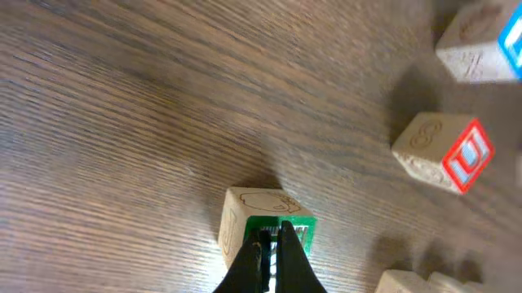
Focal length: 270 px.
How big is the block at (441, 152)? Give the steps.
Physical size: about 4.3 cm
Edges: (421, 180), (468, 116)
Size in the image = sqrt((468 - 421)^2 + (180 - 116)^2) = 79 px
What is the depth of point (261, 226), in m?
0.094
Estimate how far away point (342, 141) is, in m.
0.139
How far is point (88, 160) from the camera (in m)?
0.100
